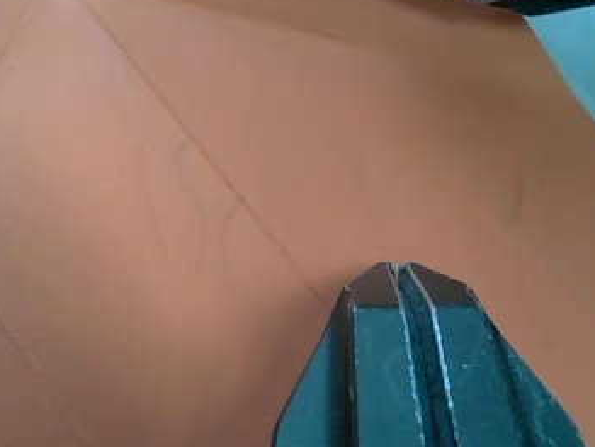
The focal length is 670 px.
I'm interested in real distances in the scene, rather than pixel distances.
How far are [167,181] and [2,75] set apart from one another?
28 mm

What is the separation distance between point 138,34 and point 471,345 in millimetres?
75

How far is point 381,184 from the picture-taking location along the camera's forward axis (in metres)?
0.115

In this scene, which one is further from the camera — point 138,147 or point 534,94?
point 534,94

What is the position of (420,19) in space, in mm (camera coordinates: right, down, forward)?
(24, -39, 129)

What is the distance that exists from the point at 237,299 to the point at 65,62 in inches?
1.77

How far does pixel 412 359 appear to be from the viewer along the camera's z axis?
0.068 meters

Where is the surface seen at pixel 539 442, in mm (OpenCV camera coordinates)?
(23, 21, 61)

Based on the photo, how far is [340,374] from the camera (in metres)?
0.070

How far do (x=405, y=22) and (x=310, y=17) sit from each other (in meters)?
0.018

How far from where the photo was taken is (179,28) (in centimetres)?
11.5

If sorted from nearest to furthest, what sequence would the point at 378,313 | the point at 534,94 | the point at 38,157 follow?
the point at 378,313 < the point at 38,157 < the point at 534,94

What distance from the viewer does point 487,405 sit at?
0.206 feet

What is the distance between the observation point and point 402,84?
4.94 inches

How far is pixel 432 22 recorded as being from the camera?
12.9 cm

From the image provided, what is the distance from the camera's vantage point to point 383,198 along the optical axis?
0.372ft

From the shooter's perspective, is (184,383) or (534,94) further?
(534,94)

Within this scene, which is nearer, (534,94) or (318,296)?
(318,296)

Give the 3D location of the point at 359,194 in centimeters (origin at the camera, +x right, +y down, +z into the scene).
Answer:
(1.1, -0.5, 11.3)

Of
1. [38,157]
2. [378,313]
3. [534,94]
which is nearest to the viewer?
[378,313]

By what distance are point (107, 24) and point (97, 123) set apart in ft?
0.059

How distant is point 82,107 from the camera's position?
0.103 m

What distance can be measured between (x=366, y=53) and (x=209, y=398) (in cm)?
7.1
